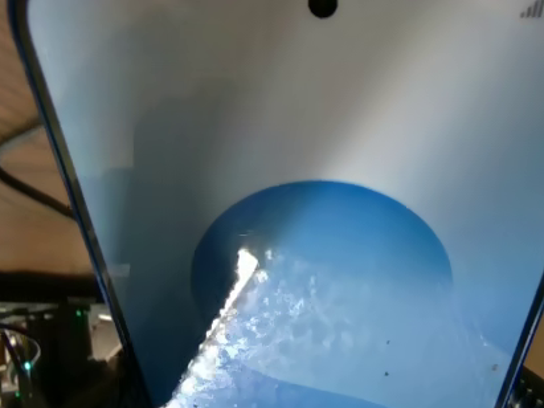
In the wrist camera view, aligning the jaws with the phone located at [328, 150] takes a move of 0.1 inches right and 2.2 inches up.
